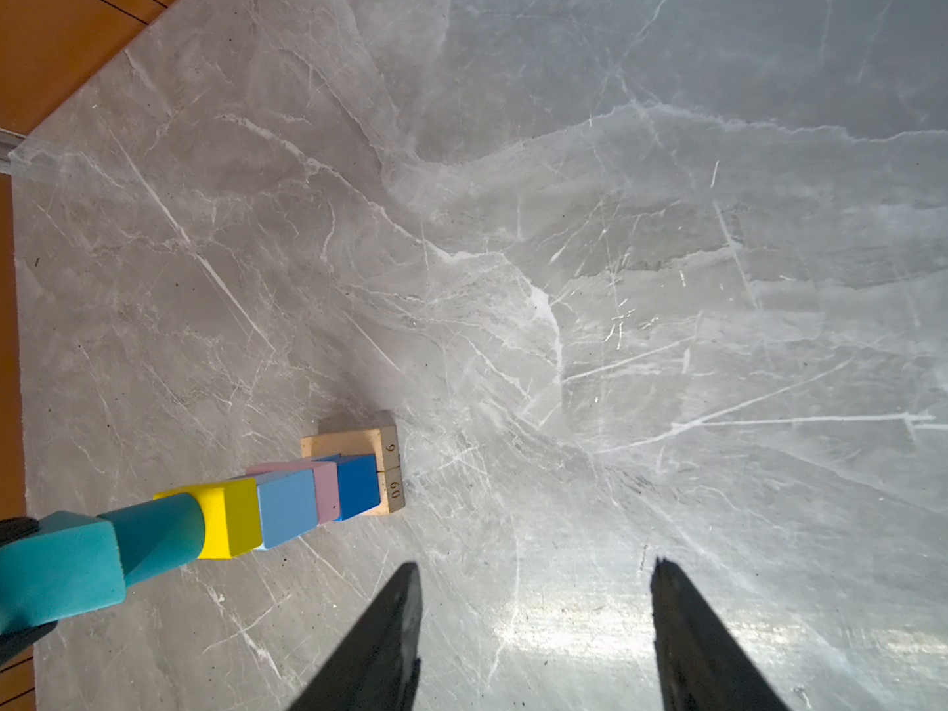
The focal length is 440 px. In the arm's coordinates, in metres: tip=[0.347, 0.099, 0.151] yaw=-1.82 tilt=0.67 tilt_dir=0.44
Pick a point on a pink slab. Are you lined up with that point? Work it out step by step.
Pink slab: at (322, 469)
Going straight down, the gripper lands at: (658, 451)
Gap right in the picture: about -0.171 m
Gap up in the picture: about -0.015 m
Picture right, in the arm's axes = (cos(yaw), sin(yaw)) = (cos(-1.82), sin(-1.82)) = (-0.247, -0.969)
Picture up, in the arm's axes = (-sin(yaw), cos(yaw)) = (0.969, -0.247)
Move = gap right * picture right + gap up * picture up = -0.171 * (-0.247, -0.969) + (-0.015) * (0.969, -0.247) = (0.028, 0.169) m
New position = tip + move = (0.347, 0.099) + (0.028, 0.169) = (0.375, 0.268) m
Length of the move = sqrt(0.028^2 + 0.169^2) = 0.171 m
Lined up (within 0.02 m)? 0.171 >= 0.02, so no
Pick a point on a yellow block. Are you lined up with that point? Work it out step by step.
Yellow block: at (226, 499)
Going straight down, the gripper lands at: (658, 451)
Gap right in the picture: about -0.170 m
Gap up in the picture: about -0.016 m
Picture right, in the arm's axes = (cos(yaw), sin(yaw)) = (cos(-1.82), sin(-1.82)) = (-0.247, -0.969)
Picture up, in the arm's axes = (-sin(yaw), cos(yaw)) = (0.969, -0.247)
Move = gap right * picture right + gap up * picture up = -0.170 * (-0.247, -0.969) + (-0.016) * (0.969, -0.247) = (0.026, 0.169) m
New position = tip + move = (0.347, 0.099) + (0.026, 0.169) = (0.373, 0.268) m
Length of the move = sqrt(0.026^2 + 0.169^2) = 0.171 m
Lined up (within 0.02 m)? 0.171 >= 0.02, so no
